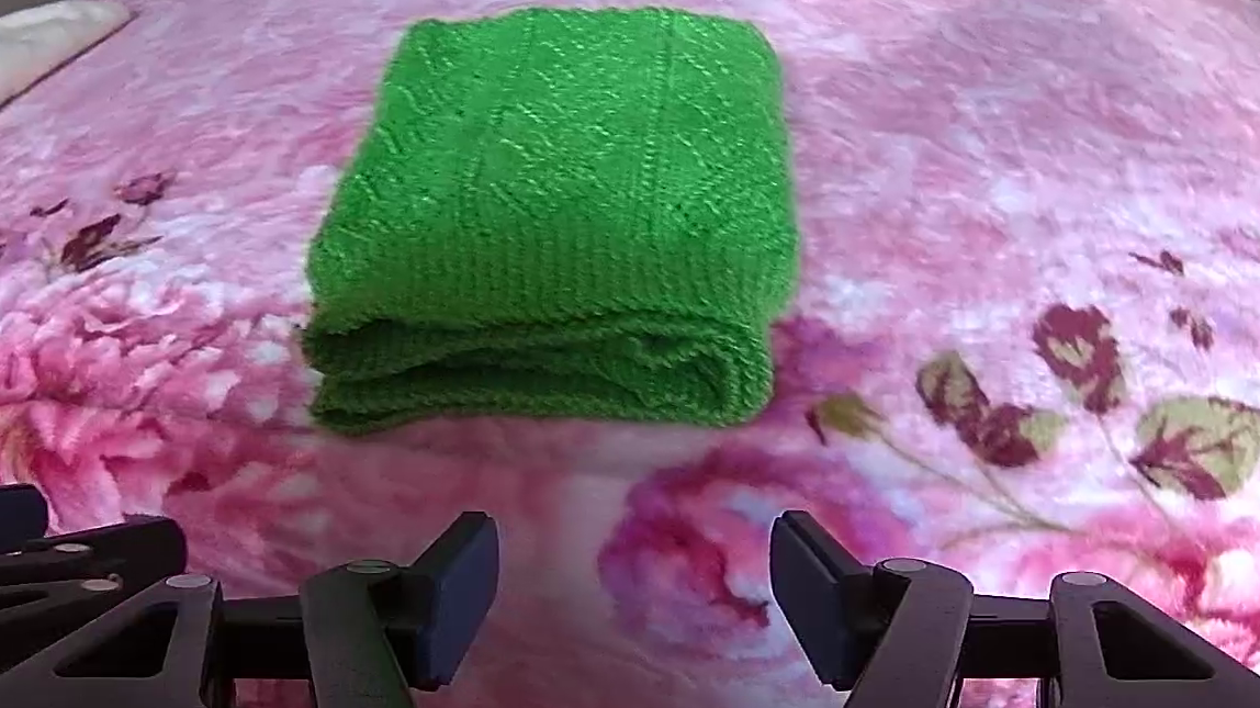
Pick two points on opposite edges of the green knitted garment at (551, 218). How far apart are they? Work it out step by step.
Actual size ≈ 18.7 cm
Edge pixels: (322, 223), (796, 214)
Size in pixels = √((796 - 322)² + (223 - 214)²) = 474 px
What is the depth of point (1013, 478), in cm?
24.5
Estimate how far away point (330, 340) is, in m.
0.257
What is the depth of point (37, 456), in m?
0.270
